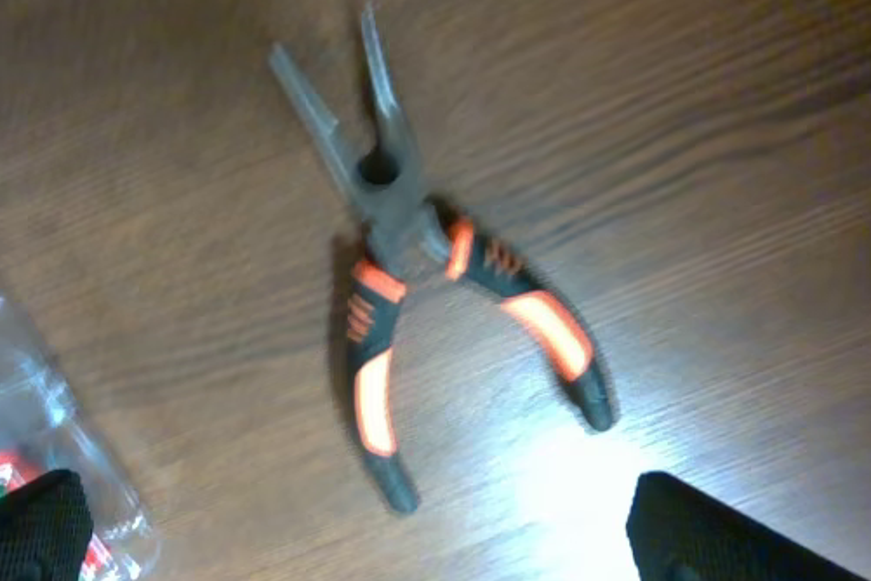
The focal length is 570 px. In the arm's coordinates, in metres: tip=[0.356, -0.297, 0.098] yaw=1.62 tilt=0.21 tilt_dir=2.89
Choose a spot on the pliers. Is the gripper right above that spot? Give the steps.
Pliers: pixel (379, 176)
Going straight down, the gripper lands at: (338, 326)
Offset right in the picture ≈ 0.015 m
Offset up in the picture ≈ 0.051 m
Picture right, in the arm's axes = (cos(yaw), sin(yaw)) = (cos(1.62), sin(1.62)) = (-0.049, 0.999)
Picture up, in the arm's axes = (-sin(yaw), cos(yaw)) = (-0.999, -0.049)
Move = offset right · picture right + offset up · picture up = 0.015 · (-0.049, 0.999) + 0.051 · (-0.999, -0.049) = (-0.052, 0.012) m
Target = tip + move = (0.356, -0.297) + (-0.052, 0.012) = (0.304, -0.285) m
Distance to move = √((-0.052)² + 0.012²) = 0.053 m
Lined up (within 0.02 m)? 0.053 ≥ 0.02, so no
